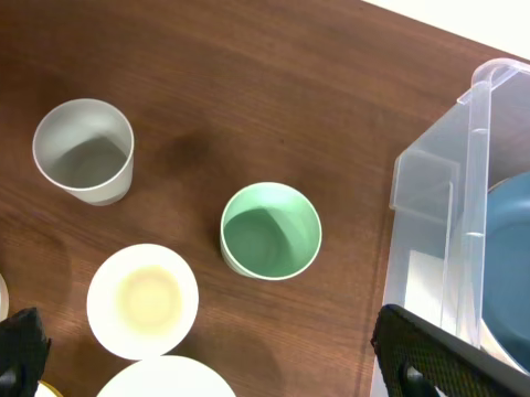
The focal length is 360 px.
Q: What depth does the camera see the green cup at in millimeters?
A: Around 348 millimetres.
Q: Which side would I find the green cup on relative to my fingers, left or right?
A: Right.
